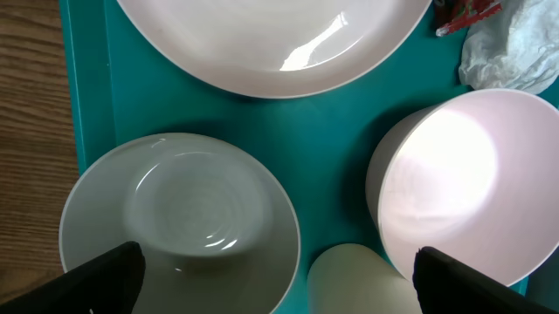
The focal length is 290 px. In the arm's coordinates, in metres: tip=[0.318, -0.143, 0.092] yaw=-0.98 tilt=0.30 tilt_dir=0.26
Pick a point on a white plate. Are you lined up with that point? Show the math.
White plate: at (266, 48)
Where the gripper would land: (266, 192)
Offset right in the picture ≈ 0.001 m
Offset up in the picture ≈ 0.085 m
Picture right, in the arm's axes = (cos(yaw), sin(yaw)) = (cos(-0.98), sin(-0.98)) = (0.557, -0.830)
Picture up, in the arm's axes = (-sin(yaw), cos(yaw)) = (0.830, 0.557)
Move = offset right × picture right + offset up × picture up = 0.001 × (0.557, -0.830) + 0.085 × (0.830, 0.557) = (0.071, 0.047) m
New position = tip + move = (0.318, -0.143) + (0.071, 0.047) = (0.389, -0.096) m
Length of the move = √(0.071² + 0.047²) = 0.085 m
Lined up (within 0.02 m)? 0.085 ≥ 0.02, so no
